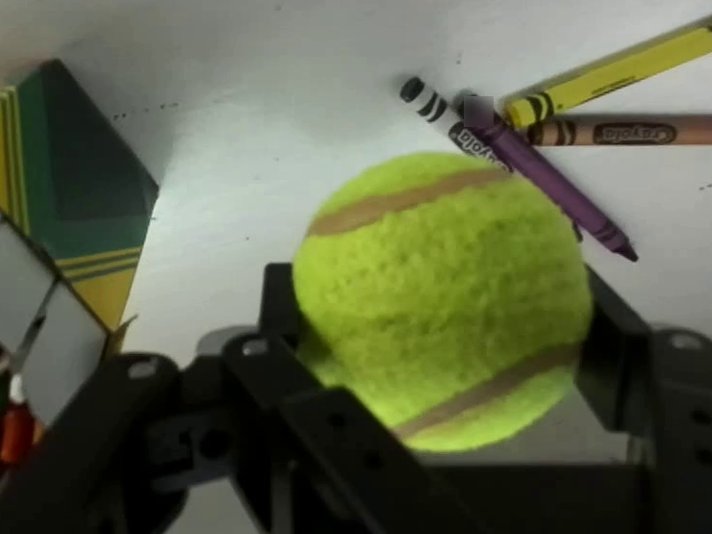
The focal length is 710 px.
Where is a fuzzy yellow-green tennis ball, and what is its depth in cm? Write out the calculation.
Location: (443, 270)
Edges: (321, 204), (568, 389)
Size in the image = √((568 - 321)² + (389 - 204)²) = 309 px
Physical size ≈ 6.4 cm
Depth = focal length × physical size / size in the image = 710 × 6.4 / 309 = 14.7 cm
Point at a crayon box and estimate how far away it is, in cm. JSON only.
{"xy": [63, 174], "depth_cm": 19.5}
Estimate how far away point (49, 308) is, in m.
0.16
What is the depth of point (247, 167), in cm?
25.3
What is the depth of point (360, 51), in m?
0.24
